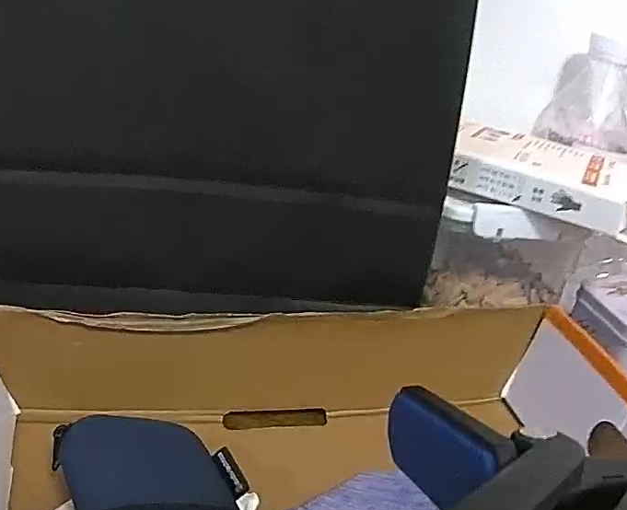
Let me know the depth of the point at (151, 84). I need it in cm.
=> 31.6
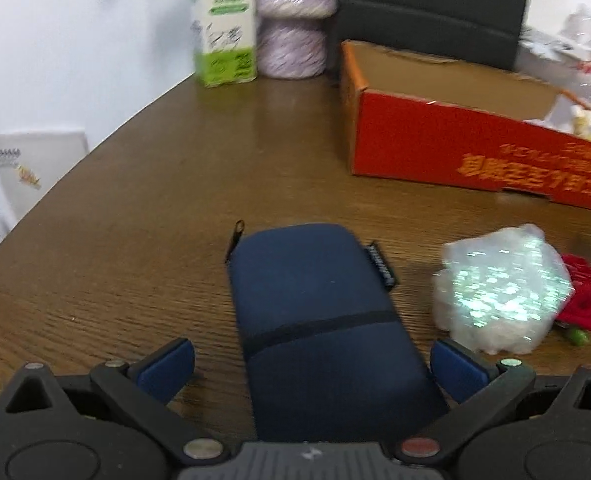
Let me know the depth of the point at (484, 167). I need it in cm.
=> 26.9
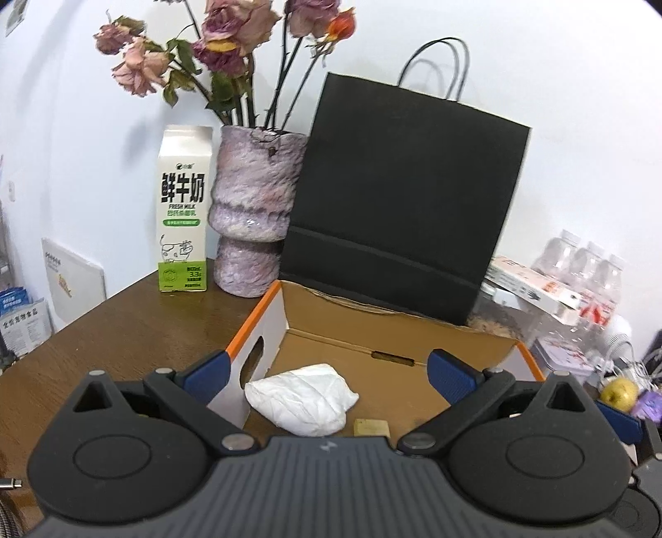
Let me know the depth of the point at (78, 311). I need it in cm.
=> 79.1
